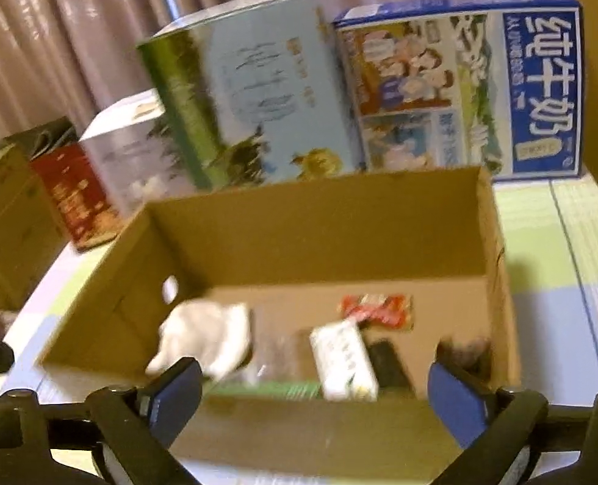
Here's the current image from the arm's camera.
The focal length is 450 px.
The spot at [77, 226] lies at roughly 0.650 meters from the camera.
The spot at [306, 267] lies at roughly 0.467 meters from the camera.
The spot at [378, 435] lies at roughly 0.243 meters from the camera.
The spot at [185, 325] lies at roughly 0.413 meters from the camera.
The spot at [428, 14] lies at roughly 0.432 meters from the camera.
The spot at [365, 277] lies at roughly 0.460 meters from the camera.
